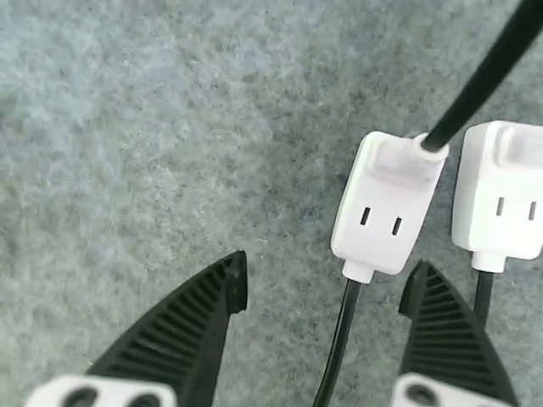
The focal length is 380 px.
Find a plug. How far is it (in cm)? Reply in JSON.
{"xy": [400, 157], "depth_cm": 12.3}
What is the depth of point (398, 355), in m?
0.16
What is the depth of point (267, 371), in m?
0.17
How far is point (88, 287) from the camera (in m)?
0.17
